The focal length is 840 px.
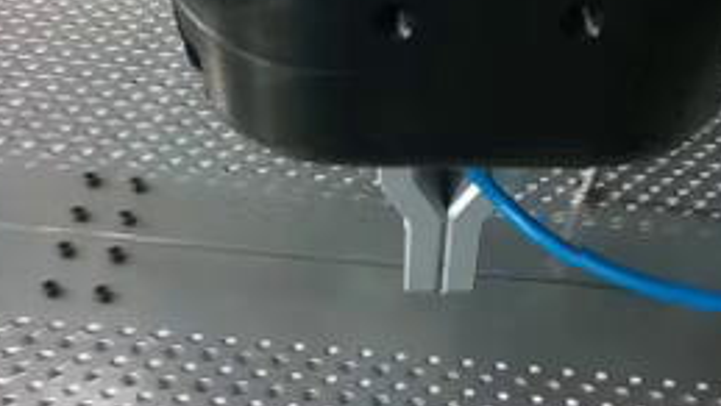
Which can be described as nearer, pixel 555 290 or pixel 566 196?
pixel 555 290

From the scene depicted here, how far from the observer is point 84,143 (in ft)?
1.945

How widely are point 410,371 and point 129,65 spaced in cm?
32.9

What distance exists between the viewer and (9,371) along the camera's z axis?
471 mm

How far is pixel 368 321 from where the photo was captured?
51.0 cm

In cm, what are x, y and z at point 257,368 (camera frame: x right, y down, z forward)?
(-5.9, 9.5, 48.3)

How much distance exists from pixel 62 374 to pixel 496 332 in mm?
253

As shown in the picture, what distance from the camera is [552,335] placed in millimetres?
514

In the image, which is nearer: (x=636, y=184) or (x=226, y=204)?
(x=226, y=204)

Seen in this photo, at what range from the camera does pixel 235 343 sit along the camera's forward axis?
49.4 centimetres

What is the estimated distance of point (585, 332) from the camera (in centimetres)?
51.7

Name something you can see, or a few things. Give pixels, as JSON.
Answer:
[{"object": "cable", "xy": [641, 282]}]

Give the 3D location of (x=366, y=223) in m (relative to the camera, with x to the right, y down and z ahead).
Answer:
(0.004, 0.014, 0.563)

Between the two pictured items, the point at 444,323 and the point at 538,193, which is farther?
the point at 538,193

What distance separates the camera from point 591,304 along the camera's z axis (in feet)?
1.744

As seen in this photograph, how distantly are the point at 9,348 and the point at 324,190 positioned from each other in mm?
218

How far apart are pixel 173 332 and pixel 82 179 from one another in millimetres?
140

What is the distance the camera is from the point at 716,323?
1.736 ft
